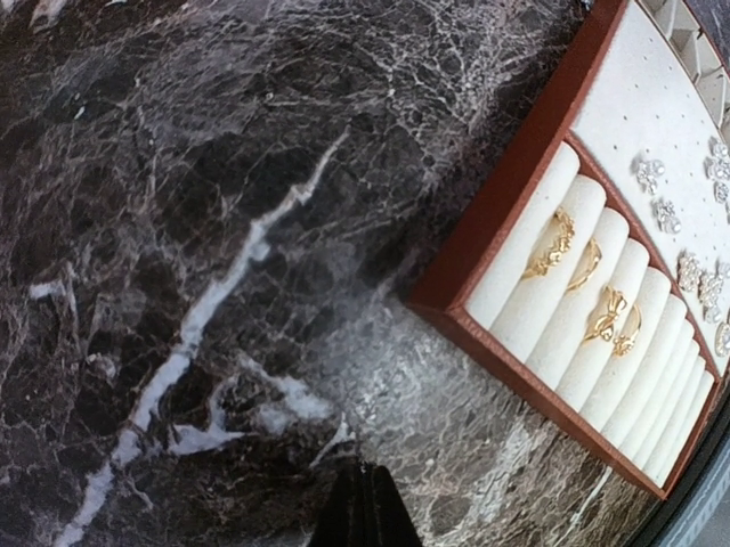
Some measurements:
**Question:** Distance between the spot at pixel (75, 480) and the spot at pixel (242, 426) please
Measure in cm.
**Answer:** 5.4

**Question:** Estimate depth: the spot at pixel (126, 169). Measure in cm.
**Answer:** 8.2

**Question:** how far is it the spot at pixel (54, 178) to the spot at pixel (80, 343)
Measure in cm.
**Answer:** 4.2

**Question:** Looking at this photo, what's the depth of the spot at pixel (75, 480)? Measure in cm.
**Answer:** 7.9

